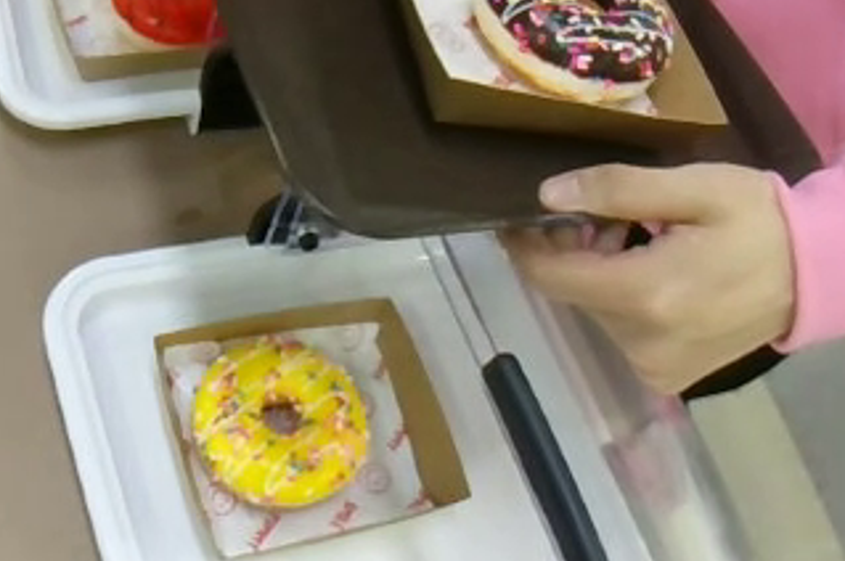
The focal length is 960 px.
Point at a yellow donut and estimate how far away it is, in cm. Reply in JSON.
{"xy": [279, 414], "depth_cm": 49.9}
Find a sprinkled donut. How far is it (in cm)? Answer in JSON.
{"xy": [562, 9], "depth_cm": 39.3}
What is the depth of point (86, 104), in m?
0.573
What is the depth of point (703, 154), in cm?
42.5
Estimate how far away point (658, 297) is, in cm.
35.5
